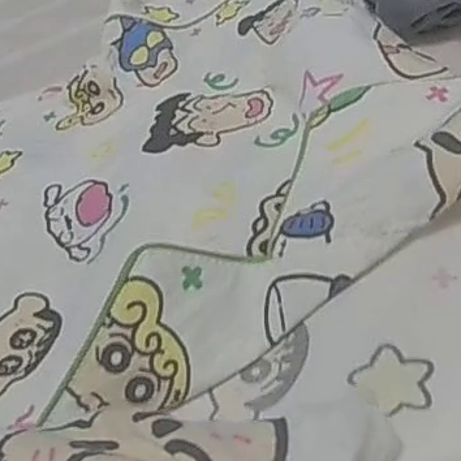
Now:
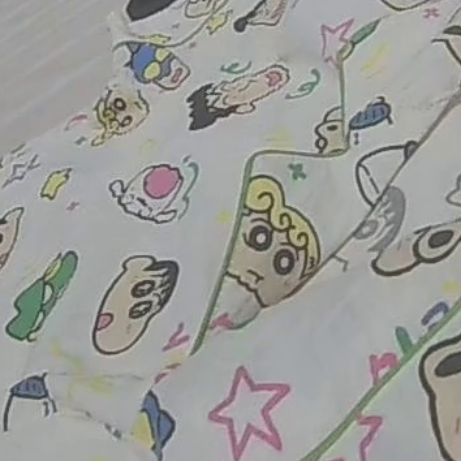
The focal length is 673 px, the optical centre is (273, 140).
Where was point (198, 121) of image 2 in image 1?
[154, 142]
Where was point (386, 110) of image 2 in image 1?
[328, 222]
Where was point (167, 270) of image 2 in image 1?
[51, 325]
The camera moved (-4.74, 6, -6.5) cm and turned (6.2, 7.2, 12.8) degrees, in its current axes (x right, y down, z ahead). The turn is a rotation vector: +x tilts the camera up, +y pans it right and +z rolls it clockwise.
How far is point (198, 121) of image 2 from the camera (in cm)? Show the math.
Same point in image 1: (154, 142)
Lens distortion: small
Corrected for the turn = (154, 142) rotated by (-6.2, -7.2, -12.8) degrees = (75, 253)
Parallax in y = 253 - 121 = 132 px
Pixels from centre = 253 - 140 = 113 px
Depth = (focal length * move down - pixels from centre * move ahead) / parallax = (673 * 6 - 113 * (-6.5)) / 132 = (4038 - (-734.5)) / 132 = 4772.5 / 132 = 36.2 cm
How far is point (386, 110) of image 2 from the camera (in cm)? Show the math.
Same point in image 1: (328, 222)
Lens distortion: small
Corrected for the turn = (328, 222) rotated by (-6.2, -7.2, -12.8) degrees = (269, 291)
Parallax in y = 291 - 110 = 181 px
Pixels from centre = 291 - 140 = 151 px
Depth = (focal length * move down - pixels from centre * move ahead) / parallax = (673 * 6 - 151 * (-6.5)) / 181 = (4038 - (-981.5)) / 181 = 5019.5 / 181 = 27.7 cm
